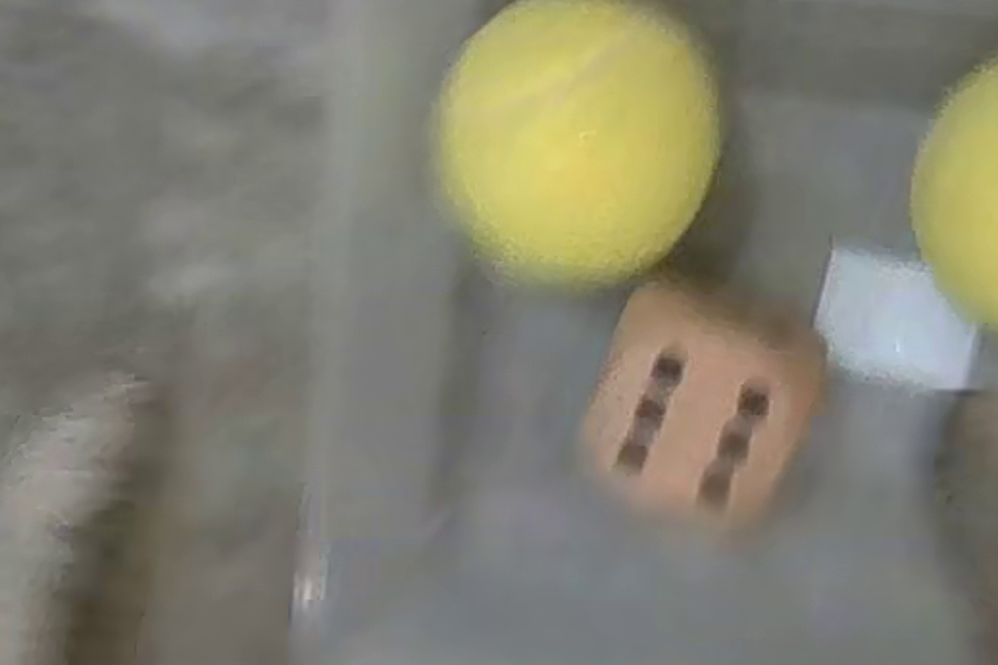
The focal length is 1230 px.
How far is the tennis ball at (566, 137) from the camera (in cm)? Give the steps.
Real size ≈ 6.8 cm
Edges: (433, 137), (718, 137)
Size in the image = 718 - 433 = 285 px
Distance = focal length · real size / size in the image = 1230 · 6.8 / 285 = 29.3 cm
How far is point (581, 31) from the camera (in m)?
0.279
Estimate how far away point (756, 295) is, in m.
0.340
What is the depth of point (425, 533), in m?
0.399
